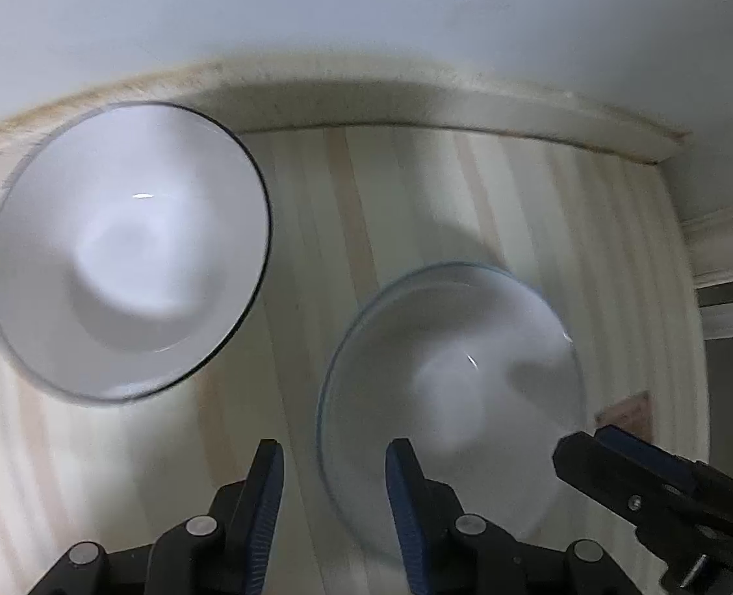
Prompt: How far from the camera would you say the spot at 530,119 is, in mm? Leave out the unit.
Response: 238

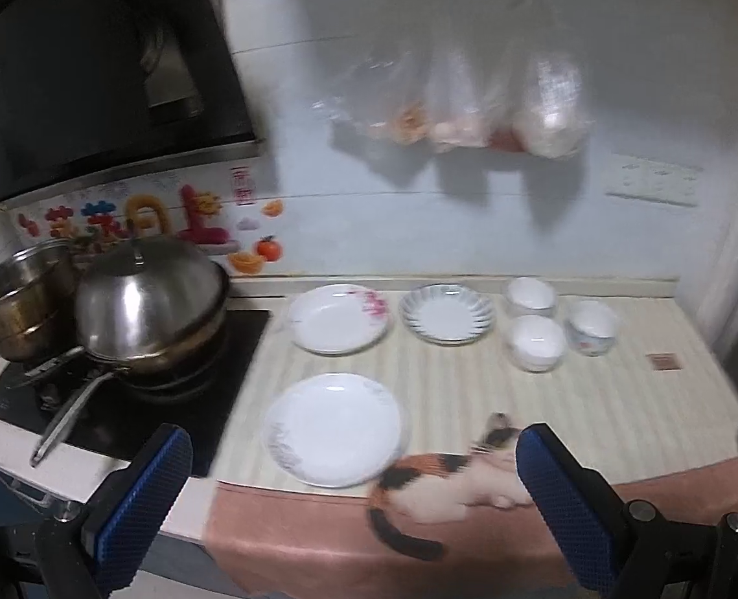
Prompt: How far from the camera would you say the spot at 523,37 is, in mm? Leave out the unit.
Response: 545

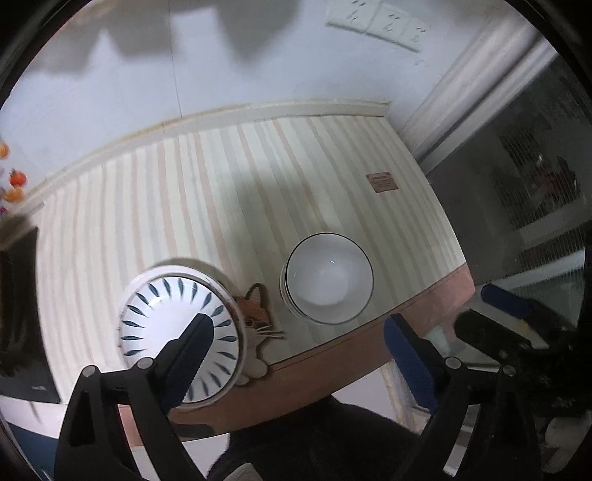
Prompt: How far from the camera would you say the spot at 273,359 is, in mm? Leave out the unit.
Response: 317

